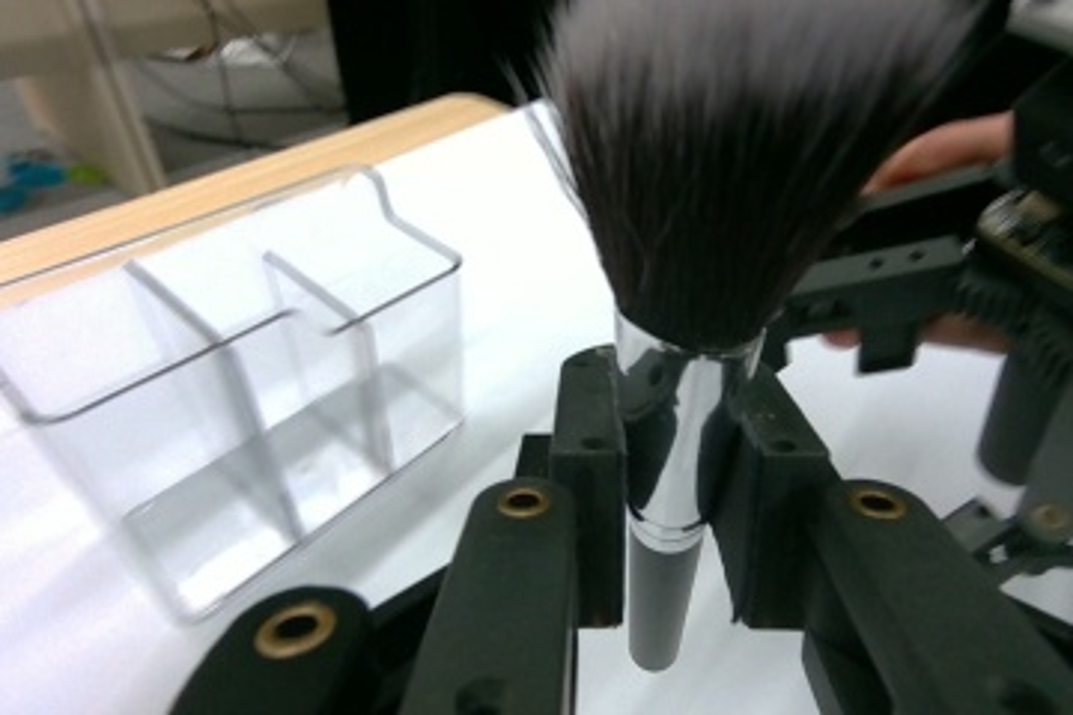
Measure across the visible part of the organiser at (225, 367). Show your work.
Actual size: about 13.4 cm
Edge pixels: (66, 475), (403, 224)
Size in the image = sqrt((403 - 66)^2 + (475 - 224)^2) = 420 px
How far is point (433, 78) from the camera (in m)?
1.371
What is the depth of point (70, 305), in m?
0.189
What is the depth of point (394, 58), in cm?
136.4
